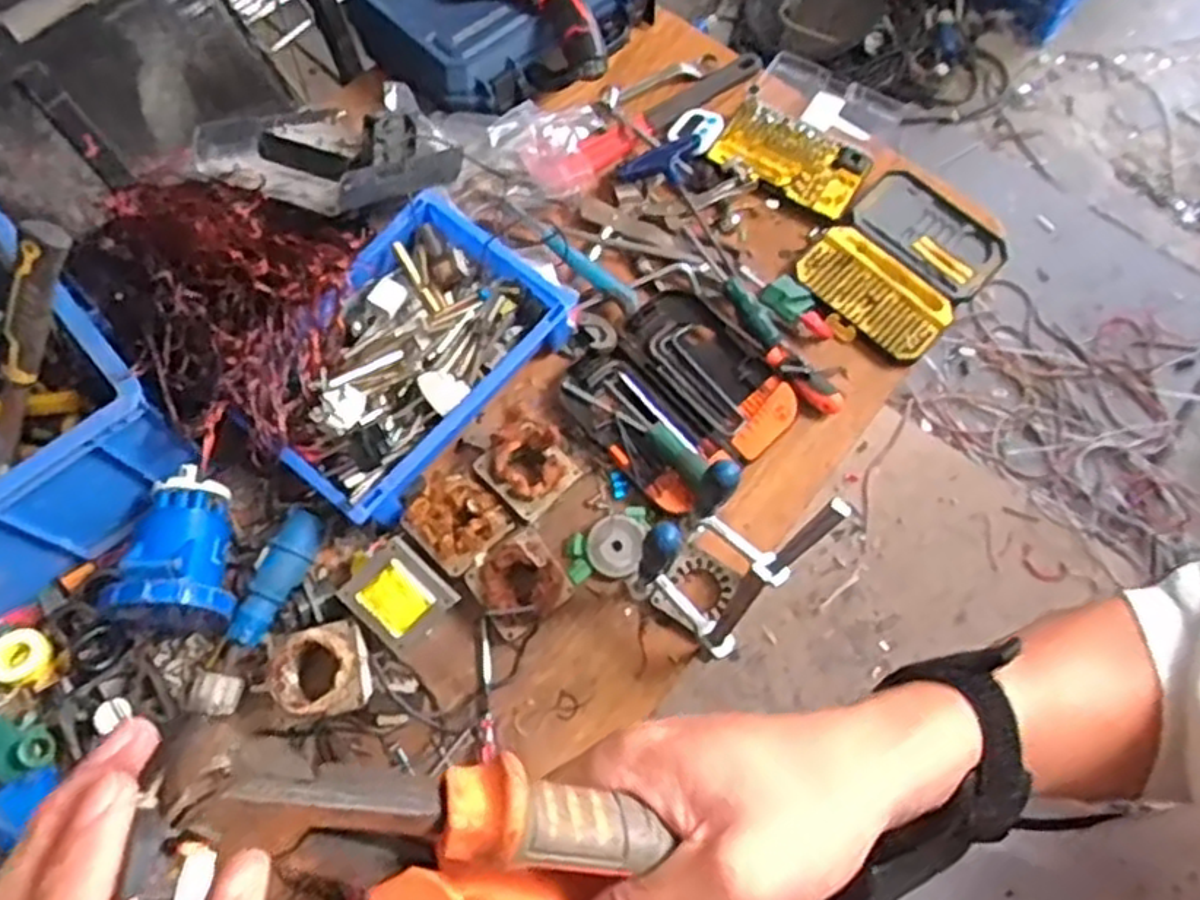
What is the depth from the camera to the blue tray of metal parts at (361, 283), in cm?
89.9
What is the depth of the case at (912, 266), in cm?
105.1
